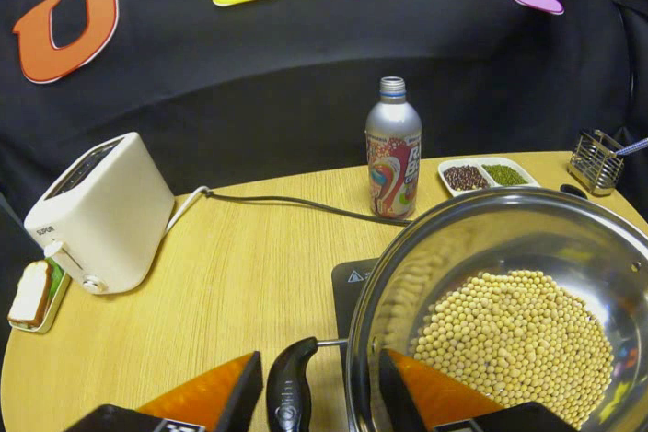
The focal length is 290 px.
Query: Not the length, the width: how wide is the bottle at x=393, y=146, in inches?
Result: Around 2.2 in, I'd say.
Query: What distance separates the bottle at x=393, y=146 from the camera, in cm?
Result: It's 27.2 cm away.
